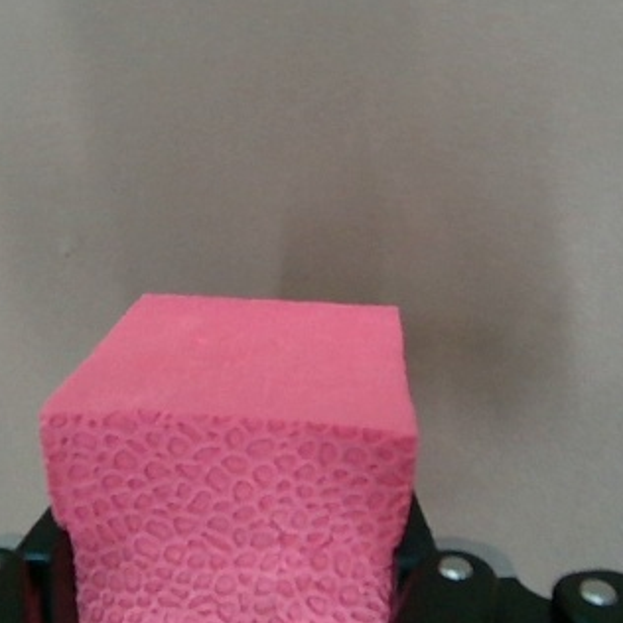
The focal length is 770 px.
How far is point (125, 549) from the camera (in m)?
0.124
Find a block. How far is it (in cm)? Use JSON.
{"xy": [229, 444], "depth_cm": 11.9}
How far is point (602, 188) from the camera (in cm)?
16.8
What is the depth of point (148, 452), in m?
0.120
